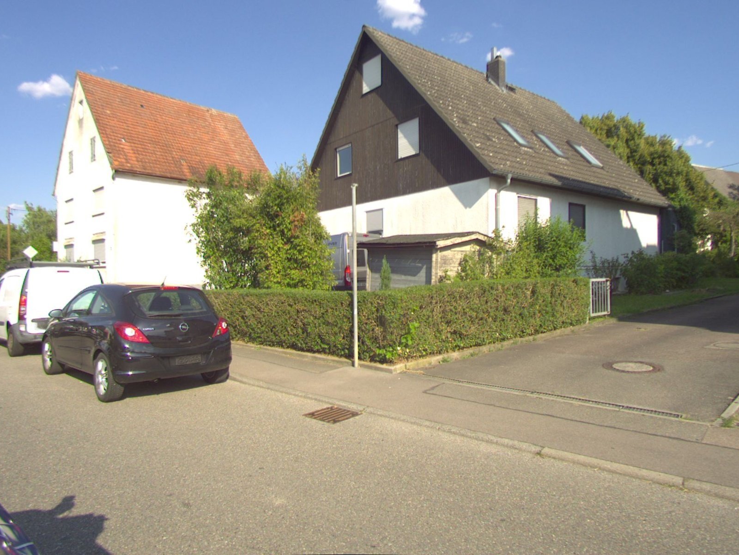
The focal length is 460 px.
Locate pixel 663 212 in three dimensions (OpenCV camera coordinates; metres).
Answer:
(13.12, -2.82, 21.16)

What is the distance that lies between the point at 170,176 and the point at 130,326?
2135 centimetres

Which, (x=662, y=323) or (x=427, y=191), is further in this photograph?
(x=427, y=191)

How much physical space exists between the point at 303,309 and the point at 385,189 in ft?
30.6

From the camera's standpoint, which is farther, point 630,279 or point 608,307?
point 630,279

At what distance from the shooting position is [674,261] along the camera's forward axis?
20.0 meters

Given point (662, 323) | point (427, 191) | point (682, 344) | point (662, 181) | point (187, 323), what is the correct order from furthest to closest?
point (662, 181) → point (427, 191) → point (662, 323) → point (682, 344) → point (187, 323)

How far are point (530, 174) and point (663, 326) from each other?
559cm

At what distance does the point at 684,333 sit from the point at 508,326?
3.40 metres

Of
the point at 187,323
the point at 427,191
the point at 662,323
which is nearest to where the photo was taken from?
the point at 187,323

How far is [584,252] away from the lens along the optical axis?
12329 millimetres

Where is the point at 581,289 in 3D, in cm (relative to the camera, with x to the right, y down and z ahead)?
(469, 26, 1043)

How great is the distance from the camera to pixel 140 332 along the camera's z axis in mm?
5556

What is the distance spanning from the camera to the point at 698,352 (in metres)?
7.28

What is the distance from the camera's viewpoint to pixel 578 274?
41.3ft

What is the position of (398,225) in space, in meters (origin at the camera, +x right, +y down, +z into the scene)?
(1.01, -1.79, 16.25)

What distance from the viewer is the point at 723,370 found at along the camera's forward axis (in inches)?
240

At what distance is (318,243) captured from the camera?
388 inches

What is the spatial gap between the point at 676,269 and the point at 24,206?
3682 inches

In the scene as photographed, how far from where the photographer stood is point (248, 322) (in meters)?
9.45

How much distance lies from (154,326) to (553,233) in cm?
1036

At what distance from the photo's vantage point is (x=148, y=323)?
18.4 ft

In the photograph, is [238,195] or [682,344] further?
[238,195]
